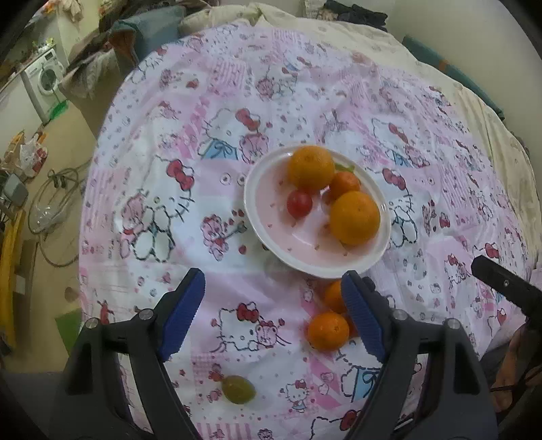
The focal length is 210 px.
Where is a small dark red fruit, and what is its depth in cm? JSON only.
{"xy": [300, 202], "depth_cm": 24.7}
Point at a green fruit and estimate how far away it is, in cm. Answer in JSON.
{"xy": [237, 390], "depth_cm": 13.6}
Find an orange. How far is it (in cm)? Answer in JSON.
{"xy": [354, 214], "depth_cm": 21.9}
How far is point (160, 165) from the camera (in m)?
0.234
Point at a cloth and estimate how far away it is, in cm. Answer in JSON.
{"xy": [243, 89], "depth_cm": 38.0}
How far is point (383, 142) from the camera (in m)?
0.353
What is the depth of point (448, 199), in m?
0.303
